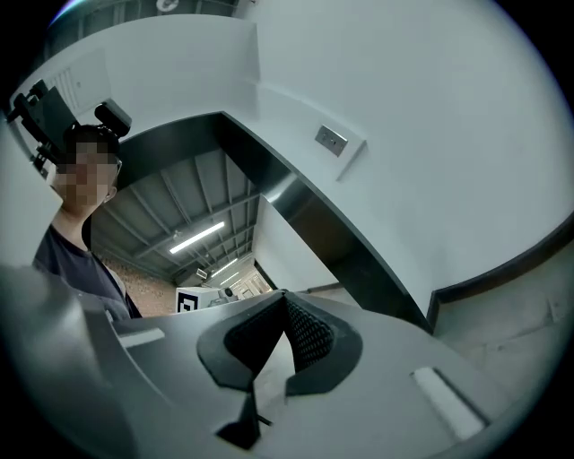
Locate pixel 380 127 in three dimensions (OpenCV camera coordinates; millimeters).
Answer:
(528, -554, 570)

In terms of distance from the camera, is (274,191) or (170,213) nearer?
(274,191)

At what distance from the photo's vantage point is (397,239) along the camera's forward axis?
2.606 feet

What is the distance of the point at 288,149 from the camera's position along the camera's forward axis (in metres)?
1.12

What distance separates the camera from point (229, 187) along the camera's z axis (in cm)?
245.9

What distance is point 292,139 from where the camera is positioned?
1031 mm

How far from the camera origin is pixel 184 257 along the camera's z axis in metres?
2.79

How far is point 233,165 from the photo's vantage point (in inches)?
86.16

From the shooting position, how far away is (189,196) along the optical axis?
1958mm

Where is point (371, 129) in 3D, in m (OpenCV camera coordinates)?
(0.494, -0.562, 0.612)

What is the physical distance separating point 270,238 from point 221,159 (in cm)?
233.9

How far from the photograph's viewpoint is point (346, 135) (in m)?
0.73

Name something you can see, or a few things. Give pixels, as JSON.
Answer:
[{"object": "person", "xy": [76, 153]}]

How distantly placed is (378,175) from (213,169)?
87.98 inches

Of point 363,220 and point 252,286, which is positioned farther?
point 252,286

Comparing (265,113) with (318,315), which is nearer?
(318,315)

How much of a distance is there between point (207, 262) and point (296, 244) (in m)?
2.86

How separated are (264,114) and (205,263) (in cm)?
406.3
